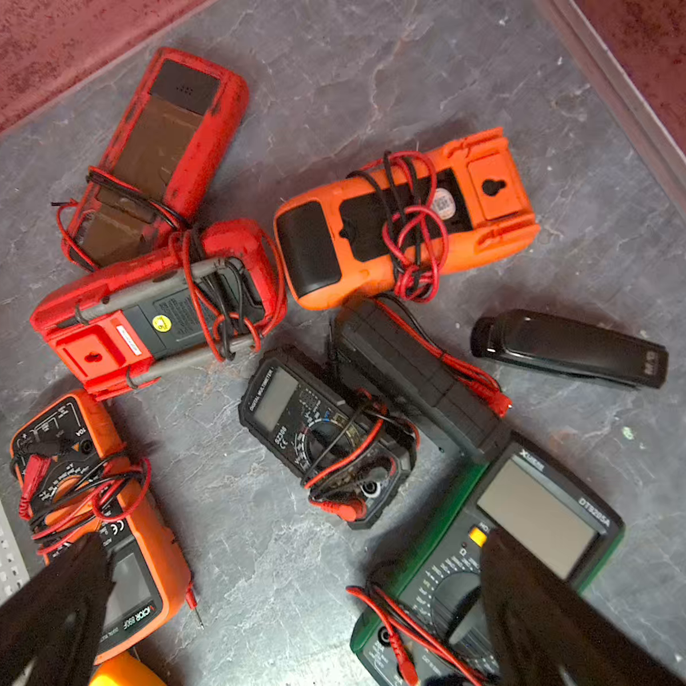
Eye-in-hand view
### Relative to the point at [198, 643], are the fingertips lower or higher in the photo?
higher

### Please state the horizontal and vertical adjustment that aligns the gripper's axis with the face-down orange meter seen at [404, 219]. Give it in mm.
right 72 mm, up 40 mm

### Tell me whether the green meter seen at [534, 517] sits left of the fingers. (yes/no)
no

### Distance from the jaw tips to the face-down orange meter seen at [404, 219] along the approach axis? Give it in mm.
~189 mm

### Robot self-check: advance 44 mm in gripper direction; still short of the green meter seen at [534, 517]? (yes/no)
yes

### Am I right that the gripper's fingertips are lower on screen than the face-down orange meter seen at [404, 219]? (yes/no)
yes

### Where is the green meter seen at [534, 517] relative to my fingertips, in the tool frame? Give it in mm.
right 152 mm, down 113 mm, forward 105 mm

